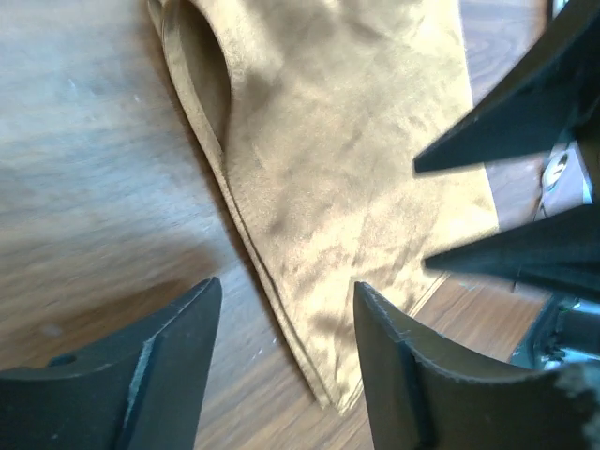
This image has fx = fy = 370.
Q1. For this image, determine the depth of point 274,148.
A1. 0.187 meters

Q2. For this image, determine the depth of point 190,217.
A2. 0.160 meters

Q3. For this image, determine the depth of point 52,156.
A3. 0.124 meters

Q4. For this image, determine the depth of point 105,125.
A4. 0.134 meters

Q5. For this image, determine the depth of point 385,100.
A5. 0.245 meters

Q6. For this image, determine the depth of point 491,185.
A6. 0.376 meters

Q7. camera to point 227,247 distance pls
A7. 0.173 meters

